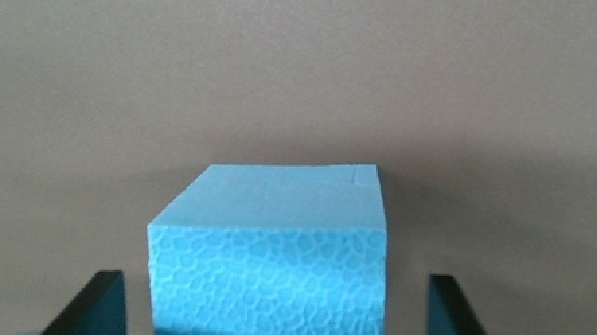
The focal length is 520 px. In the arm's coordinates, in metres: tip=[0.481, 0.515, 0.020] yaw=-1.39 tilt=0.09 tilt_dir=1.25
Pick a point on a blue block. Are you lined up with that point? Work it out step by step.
Blue block: pixel (269, 272)
Where the gripper would land: (281, 285)
Error right in the picture ≈ 0.003 m
Error up in the picture ≈ 0.022 m
Picture right, in the arm's axes = (cos(yaw), sin(yaw)) = (cos(-1.39), sin(-1.39)) = (0.180, -0.984)
Picture up, in the arm's axes = (-sin(yaw), cos(yaw)) = (0.984, 0.180)
Move = error right × picture right + error up × picture up = 0.003 × (0.180, -0.984) + 0.022 × (0.984, 0.180) = (0.022, 0.001) m
Goal = tip + move = (0.481, 0.515) + (0.022, 0.001) = (0.503, 0.516) m
Length of the move = √(0.022² + 0.001²) = 0.022 m
Lined up (within 0.02 m)? 0.022 ≥ 0.02, so no
